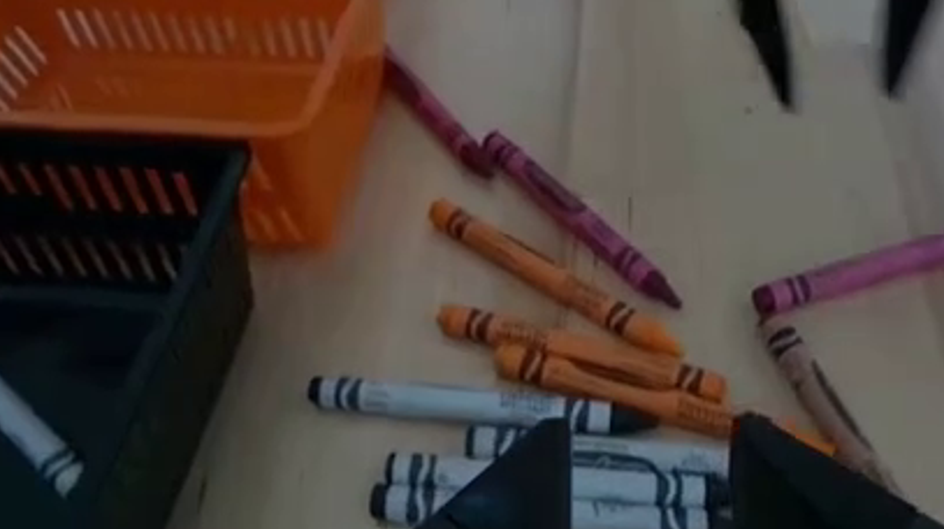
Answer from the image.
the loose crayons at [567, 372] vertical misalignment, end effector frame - down by 1.1in
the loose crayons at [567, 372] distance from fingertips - 3.7in
